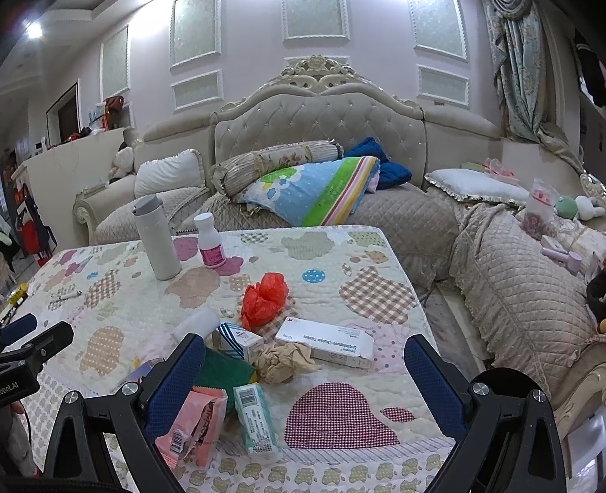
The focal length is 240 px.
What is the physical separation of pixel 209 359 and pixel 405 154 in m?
1.617

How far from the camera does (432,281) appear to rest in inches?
43.22

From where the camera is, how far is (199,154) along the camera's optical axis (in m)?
1.629

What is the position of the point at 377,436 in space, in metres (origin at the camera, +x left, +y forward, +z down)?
(-0.079, 0.185, 0.192)

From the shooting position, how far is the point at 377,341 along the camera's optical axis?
299mm

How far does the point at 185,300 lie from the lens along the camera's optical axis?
390mm

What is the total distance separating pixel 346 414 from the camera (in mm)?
214

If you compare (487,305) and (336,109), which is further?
(336,109)

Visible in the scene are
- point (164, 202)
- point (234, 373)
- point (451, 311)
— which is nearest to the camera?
point (234, 373)

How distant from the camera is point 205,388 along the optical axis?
19.8 cm

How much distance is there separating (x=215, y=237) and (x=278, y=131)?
3.969 ft

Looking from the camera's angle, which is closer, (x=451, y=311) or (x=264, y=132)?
(x=451, y=311)

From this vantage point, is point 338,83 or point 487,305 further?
point 338,83

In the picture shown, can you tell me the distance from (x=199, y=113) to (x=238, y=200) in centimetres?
109.6

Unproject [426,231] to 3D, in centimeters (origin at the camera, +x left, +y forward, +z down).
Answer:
(-57.0, 102.7, -7.8)

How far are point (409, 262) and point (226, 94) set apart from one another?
1.758 metres

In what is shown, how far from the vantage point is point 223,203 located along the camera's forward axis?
115.8cm

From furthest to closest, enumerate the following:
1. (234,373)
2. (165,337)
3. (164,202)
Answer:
(164,202)
(165,337)
(234,373)

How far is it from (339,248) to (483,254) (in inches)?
30.18

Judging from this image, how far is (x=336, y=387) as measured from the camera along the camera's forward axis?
0.244m

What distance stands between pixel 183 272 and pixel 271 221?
621 millimetres

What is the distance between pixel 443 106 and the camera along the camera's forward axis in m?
1.392

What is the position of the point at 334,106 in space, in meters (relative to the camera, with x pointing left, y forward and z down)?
(-0.200, 1.368, -0.900)
